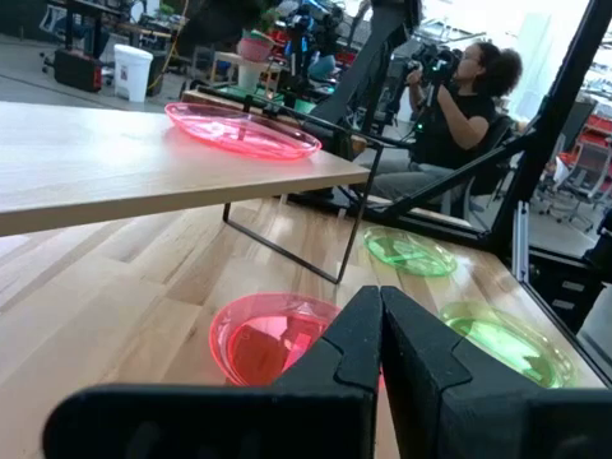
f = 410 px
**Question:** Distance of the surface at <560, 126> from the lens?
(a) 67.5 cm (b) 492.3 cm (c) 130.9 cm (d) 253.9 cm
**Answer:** (a) 67.5 cm

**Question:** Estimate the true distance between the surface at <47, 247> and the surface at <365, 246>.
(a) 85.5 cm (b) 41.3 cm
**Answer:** (b) 41.3 cm

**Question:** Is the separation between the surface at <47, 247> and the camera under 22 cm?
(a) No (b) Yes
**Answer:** (a) No

